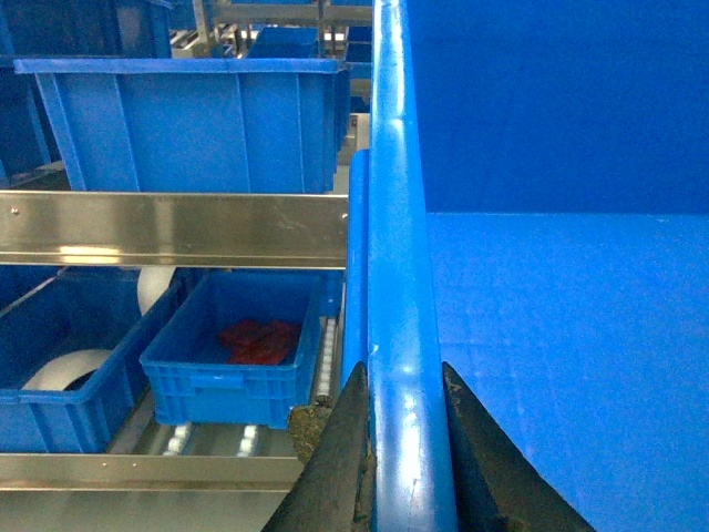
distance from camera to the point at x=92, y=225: 0.547 metres
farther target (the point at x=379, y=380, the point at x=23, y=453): the point at x=23, y=453
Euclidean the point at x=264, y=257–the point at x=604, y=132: 0.402 metres
